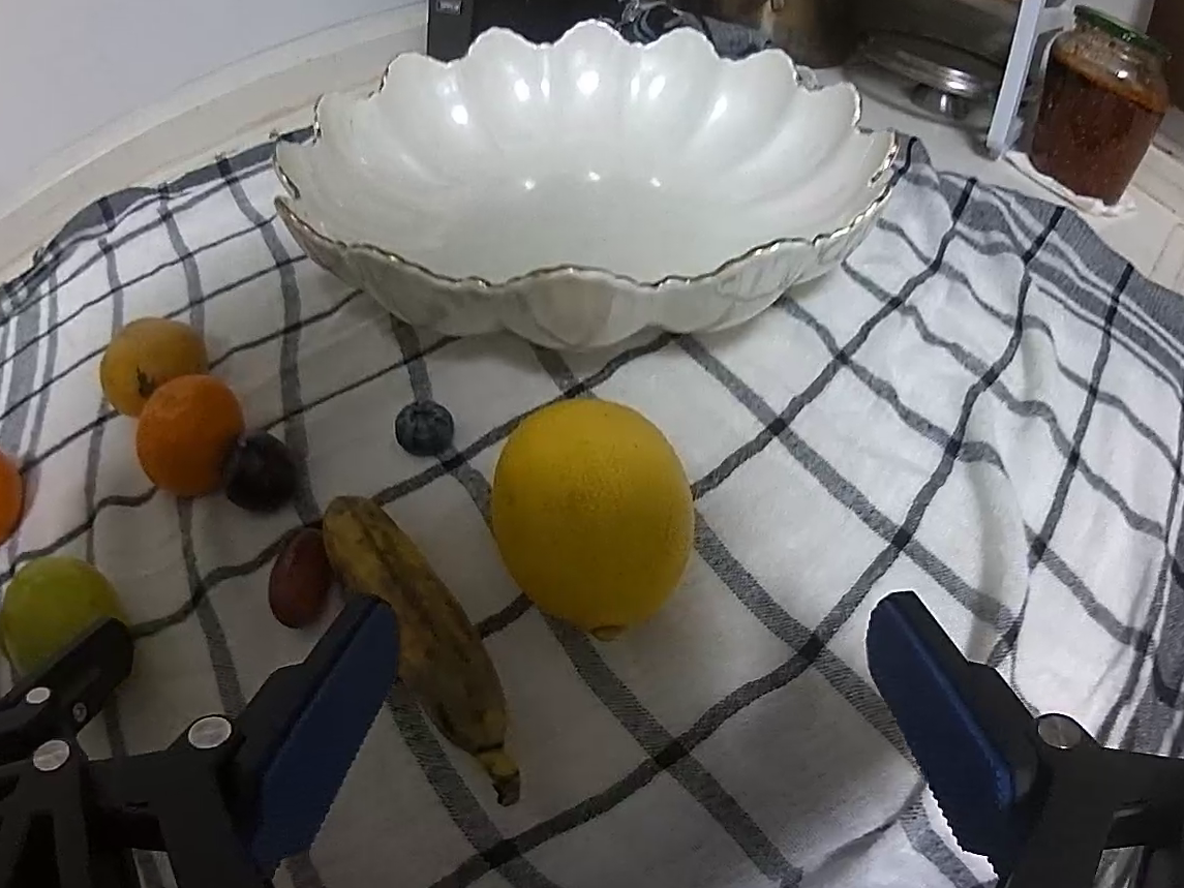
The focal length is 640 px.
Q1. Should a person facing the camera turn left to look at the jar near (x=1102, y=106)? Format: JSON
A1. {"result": "yes"}

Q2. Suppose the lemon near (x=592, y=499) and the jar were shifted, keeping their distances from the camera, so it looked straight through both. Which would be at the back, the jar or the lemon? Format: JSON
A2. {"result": "the jar"}

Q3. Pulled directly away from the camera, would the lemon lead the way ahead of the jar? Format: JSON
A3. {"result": "no"}

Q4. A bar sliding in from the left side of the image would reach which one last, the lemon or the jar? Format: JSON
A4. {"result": "the jar"}

